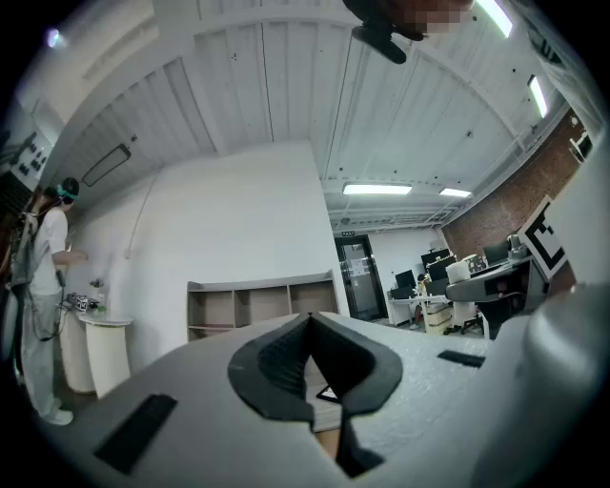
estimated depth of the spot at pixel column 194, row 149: 1.3 meters
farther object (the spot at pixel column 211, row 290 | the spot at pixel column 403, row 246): the spot at pixel column 403, row 246
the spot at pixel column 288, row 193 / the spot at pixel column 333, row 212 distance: 1.9 meters
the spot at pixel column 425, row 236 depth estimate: 4.3 meters
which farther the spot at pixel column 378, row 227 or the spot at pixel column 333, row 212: the spot at pixel column 378, row 227
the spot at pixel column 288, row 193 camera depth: 1.2 meters
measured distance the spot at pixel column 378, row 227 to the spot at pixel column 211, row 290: 4.3 meters
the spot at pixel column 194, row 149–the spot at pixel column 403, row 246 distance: 5.4 meters
